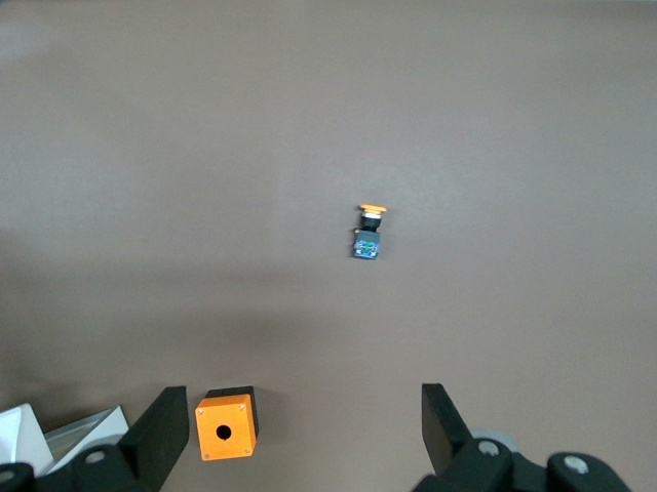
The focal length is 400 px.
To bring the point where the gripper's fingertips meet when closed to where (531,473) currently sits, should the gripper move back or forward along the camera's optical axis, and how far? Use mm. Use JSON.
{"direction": "back", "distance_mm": 62}

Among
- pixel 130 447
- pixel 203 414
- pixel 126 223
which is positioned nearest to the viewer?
pixel 130 447

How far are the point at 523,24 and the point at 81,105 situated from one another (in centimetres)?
66.7

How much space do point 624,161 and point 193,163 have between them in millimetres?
653

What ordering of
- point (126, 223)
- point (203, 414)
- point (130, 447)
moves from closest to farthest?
point (130, 447) < point (203, 414) < point (126, 223)

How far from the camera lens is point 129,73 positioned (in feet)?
1.917

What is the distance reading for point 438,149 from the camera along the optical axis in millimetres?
596

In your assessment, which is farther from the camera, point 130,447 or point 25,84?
point 25,84

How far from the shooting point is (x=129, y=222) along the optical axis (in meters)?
0.601

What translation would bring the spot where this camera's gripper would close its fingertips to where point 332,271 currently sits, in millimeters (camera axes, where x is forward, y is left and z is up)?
(445, -12, 24)

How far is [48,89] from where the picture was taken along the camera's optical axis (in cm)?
58.5

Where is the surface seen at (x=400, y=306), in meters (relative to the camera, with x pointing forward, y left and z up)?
(0.614, -0.108, -0.092)

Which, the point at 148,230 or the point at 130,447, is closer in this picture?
the point at 130,447

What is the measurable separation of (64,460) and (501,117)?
2.440ft

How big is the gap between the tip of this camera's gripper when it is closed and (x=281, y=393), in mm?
495

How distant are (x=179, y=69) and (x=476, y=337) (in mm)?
609

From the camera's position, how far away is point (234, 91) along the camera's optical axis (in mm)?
587

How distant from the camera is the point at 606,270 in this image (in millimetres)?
612

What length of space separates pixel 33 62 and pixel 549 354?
35.51 inches

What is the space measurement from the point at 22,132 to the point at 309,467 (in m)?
0.681

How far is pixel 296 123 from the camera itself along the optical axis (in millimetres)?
591

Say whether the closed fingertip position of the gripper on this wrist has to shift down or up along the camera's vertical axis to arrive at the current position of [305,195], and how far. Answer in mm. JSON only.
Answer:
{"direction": "up", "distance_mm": 139}

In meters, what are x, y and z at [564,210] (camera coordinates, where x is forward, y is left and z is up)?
(0.604, -0.357, 0.057)

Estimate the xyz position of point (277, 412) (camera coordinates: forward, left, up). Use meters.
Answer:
(0.627, 0.085, -0.262)

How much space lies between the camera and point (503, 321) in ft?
2.025

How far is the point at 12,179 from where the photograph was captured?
23.41 inches

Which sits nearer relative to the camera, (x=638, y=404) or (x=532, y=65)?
(x=532, y=65)
